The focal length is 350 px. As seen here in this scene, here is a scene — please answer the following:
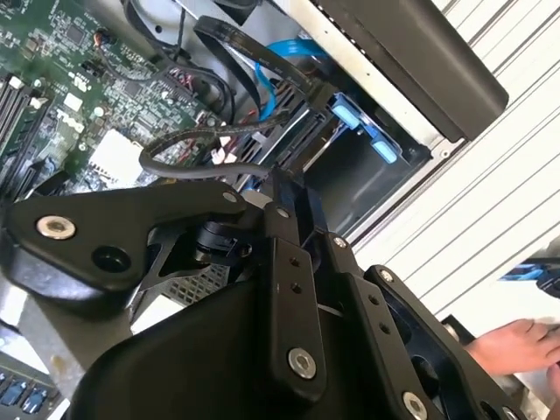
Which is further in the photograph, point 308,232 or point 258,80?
point 258,80

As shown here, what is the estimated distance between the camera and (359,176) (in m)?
0.256

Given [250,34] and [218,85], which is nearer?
[250,34]

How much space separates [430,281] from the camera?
437mm

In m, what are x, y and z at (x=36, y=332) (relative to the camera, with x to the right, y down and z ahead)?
(-0.047, 0.024, 0.066)

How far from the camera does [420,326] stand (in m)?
0.104

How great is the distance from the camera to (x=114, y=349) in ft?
0.199

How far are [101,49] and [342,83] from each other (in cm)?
22.6

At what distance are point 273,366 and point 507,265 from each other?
0.466 metres

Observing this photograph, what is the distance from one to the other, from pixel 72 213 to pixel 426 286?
1.462 feet

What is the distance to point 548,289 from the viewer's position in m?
0.556

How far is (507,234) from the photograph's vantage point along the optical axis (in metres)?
0.405

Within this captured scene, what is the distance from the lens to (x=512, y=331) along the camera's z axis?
612mm

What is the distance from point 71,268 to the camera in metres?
0.064

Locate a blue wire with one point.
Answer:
(290,47)

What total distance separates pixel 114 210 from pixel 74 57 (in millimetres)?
288

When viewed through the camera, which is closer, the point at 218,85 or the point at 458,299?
the point at 218,85

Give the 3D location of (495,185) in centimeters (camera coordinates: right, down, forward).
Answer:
(23.7, -2.5, 37.5)
